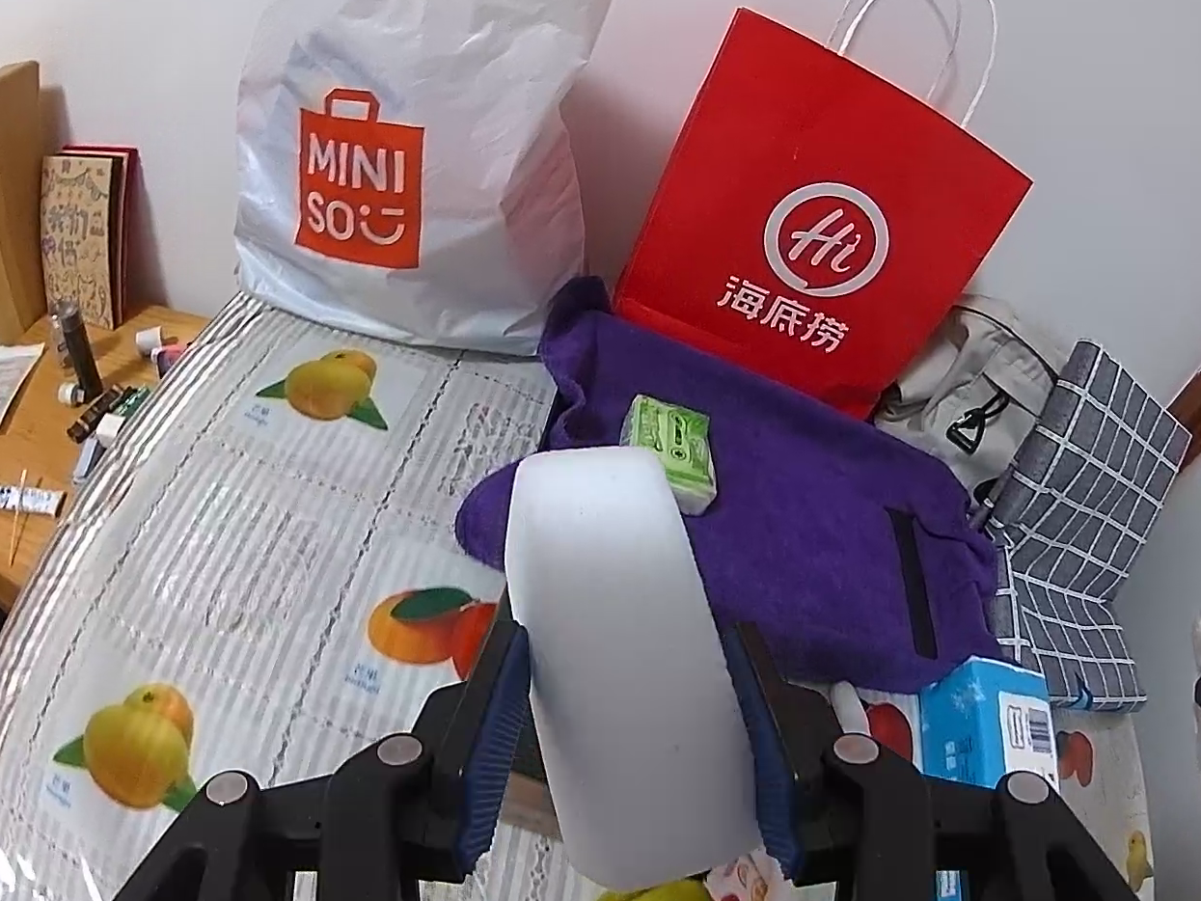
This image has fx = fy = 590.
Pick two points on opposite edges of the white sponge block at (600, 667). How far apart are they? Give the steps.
True span ~ 3.4 cm
Edges: (532, 684), (719, 640)
Span in pixels = sqrt((719 - 532)**2 + (684 - 640)**2) = 192 px
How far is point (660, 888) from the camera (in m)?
0.208
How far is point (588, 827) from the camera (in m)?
0.089
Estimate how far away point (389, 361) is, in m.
0.363
